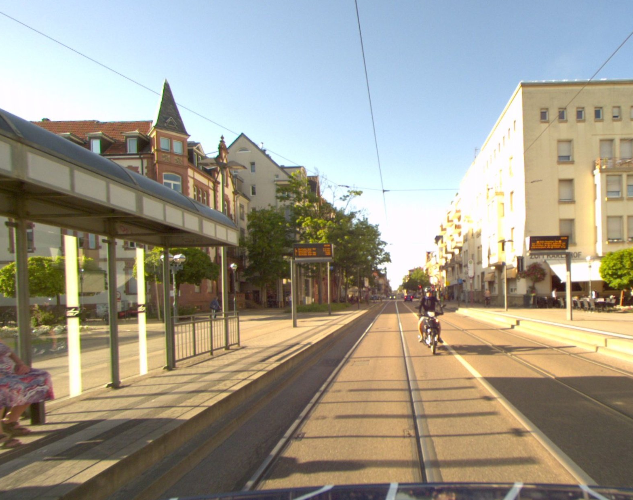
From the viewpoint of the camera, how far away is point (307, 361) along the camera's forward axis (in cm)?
850

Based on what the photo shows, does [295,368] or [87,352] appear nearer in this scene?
[295,368]

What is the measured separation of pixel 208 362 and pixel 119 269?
1176 inches

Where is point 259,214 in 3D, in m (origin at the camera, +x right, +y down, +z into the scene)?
(-5.52, -3.56, 42.55)

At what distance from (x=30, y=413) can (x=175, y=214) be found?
269 centimetres

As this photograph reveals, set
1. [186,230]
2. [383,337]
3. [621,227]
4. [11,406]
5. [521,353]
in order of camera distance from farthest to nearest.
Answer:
[621,227], [383,337], [521,353], [186,230], [11,406]

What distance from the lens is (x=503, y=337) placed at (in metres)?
11.5

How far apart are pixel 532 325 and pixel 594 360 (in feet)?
17.1

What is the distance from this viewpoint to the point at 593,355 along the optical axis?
24.1 ft

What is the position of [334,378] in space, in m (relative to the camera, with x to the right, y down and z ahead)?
(0.39, 2.57, 7.21)

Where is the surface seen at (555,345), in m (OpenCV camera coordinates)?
(6.87, 2.68, 9.18)

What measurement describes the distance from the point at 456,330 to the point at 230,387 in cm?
1114

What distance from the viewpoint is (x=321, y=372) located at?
7.98m

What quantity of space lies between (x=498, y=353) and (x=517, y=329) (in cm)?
513

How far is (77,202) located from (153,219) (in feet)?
3.32

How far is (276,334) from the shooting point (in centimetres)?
1400

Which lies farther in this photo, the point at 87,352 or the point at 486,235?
the point at 486,235

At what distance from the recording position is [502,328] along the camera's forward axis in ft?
47.0

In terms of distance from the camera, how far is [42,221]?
533cm

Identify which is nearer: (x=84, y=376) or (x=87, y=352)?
(x=84, y=376)

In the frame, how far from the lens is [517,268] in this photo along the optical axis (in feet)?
97.0

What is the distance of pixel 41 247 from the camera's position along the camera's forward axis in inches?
1451

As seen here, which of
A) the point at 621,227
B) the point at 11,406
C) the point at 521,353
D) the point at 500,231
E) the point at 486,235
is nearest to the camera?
the point at 11,406
